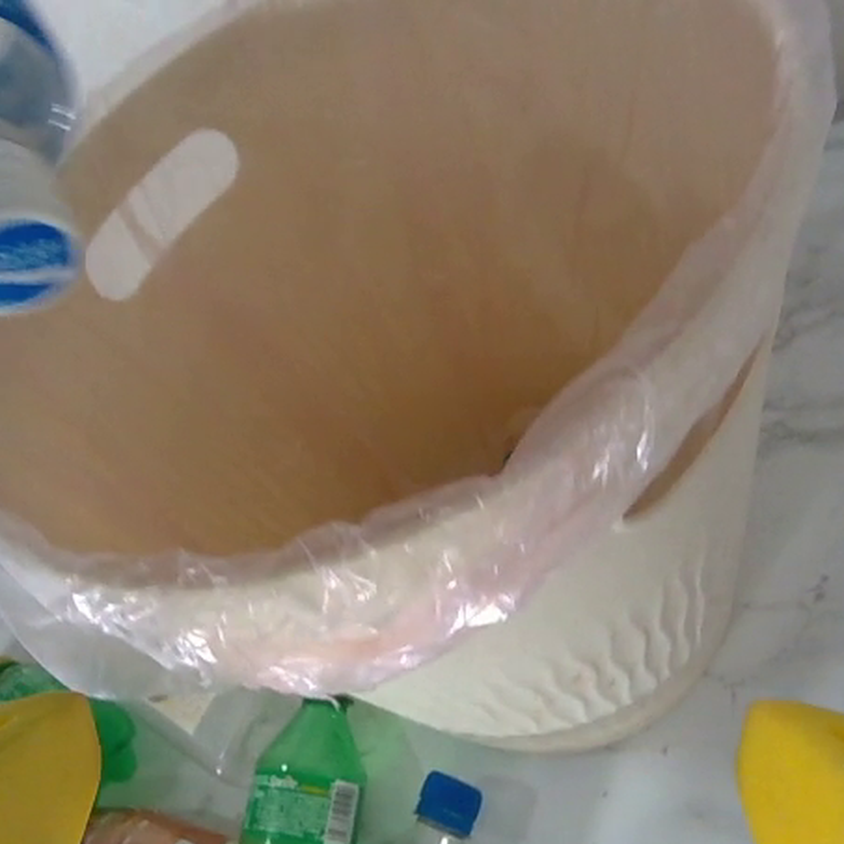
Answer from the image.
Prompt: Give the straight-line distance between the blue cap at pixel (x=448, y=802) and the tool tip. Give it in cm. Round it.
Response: roughly 30 centimetres

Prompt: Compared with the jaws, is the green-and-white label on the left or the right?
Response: left

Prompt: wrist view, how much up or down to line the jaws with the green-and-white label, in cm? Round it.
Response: 24 centimetres down

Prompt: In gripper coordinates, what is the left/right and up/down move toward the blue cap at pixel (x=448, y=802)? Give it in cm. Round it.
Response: 1 centimetre right and 23 centimetres down

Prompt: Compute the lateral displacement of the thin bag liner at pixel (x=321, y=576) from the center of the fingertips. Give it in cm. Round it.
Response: 2 centimetres left

